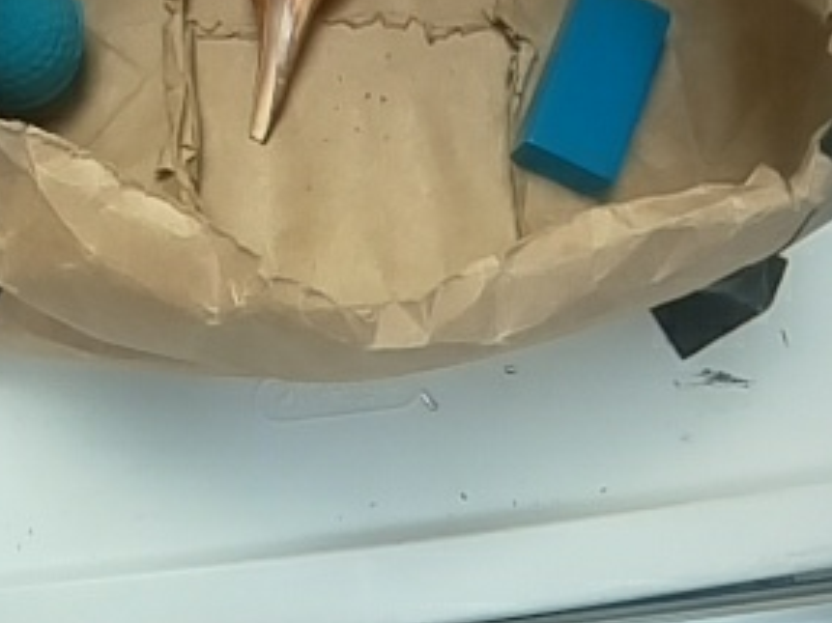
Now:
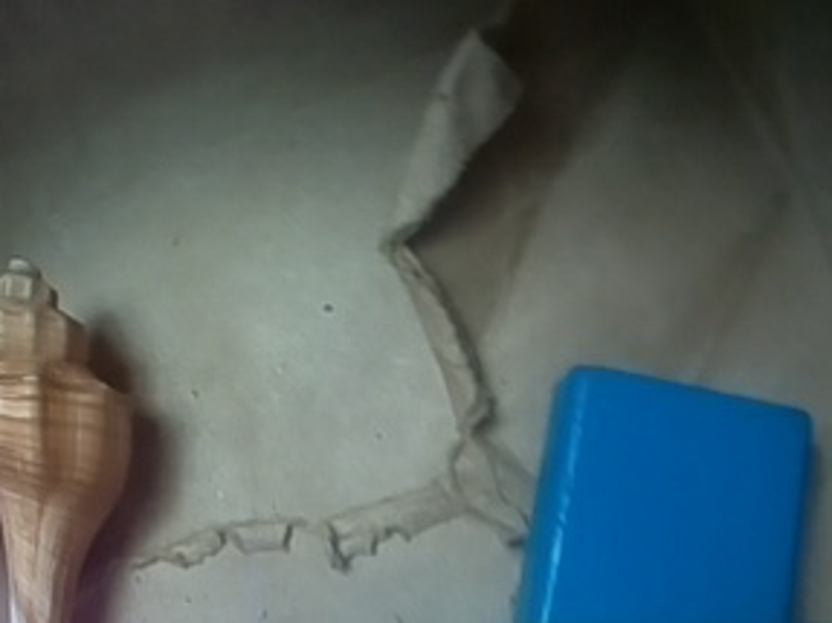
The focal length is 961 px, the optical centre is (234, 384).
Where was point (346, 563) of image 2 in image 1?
[432, 41]
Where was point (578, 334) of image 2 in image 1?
out of view
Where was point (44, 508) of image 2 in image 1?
out of view
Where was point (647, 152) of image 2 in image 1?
out of view
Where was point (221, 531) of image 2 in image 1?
[376, 14]
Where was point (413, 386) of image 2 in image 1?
out of view
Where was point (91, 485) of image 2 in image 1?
out of view
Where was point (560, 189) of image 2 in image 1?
out of view
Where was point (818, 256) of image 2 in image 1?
out of view
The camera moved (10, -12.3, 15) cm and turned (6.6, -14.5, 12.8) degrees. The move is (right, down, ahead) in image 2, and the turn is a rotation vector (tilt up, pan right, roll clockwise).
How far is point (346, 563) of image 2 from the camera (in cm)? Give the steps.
Match in image 1: (432, 41)
Lens distortion: small
Without the rotation = (432, 41) rotated by (-6.6, 14.5, -12.8) degrees = (615, 76)
Parallax in y = 76 - 563 = -487 px
Pixels from centre = 76 - 384 = -308 px
Depth = (focal length * move down - pixels from centre * move ahead) / parallax = (961 * (-12.3) - (-308) * 15) / (-487) = (-11820.3 - (-4620)) / (-487) = -7200.3 / (-487) = 14.8 cm
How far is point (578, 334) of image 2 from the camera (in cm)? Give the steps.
Match in image 1: out of view, so can't triangulate
Estimated depth ~ 13.5 cm
